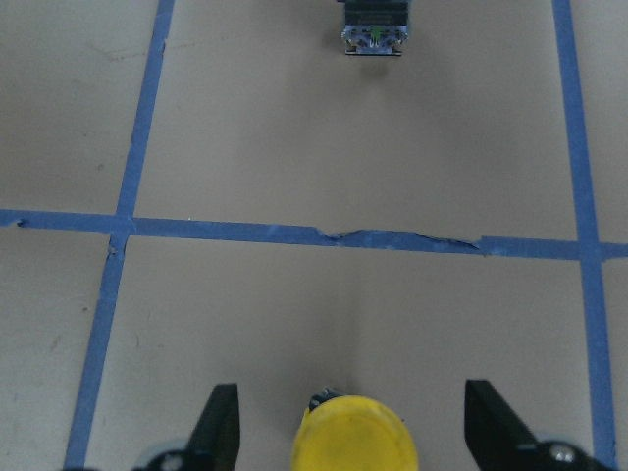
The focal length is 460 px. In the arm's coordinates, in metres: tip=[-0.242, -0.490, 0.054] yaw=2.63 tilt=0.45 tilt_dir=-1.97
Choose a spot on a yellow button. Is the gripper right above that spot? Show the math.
Yellow button: at (352, 448)
Spot straight below the gripper: (350, 401)
Offset right in the image ~ -0.001 m
Offset up in the image ~ -0.017 m
Image right, in the arm's axes = (cos(yaw), sin(yaw)) = (cos(2.63), sin(2.63)) = (-0.872, 0.490)
Image up, in the arm's axes = (-sin(yaw), cos(yaw)) = (-0.490, -0.872)
Move = offset right * image right + offset up * image up = -0.001 * (-0.872, 0.490) + (-0.017) * (-0.490, -0.872) = (0.009, 0.014) m
Target = tip + move = (-0.242, -0.490) + (0.009, 0.014) = (-0.233, -0.476) m
Distance to move = sqrt(0.009**2 + 0.014**2) = 0.017 m
Lined up (within 0.02 m)? 0.017 < 0.02, so yes
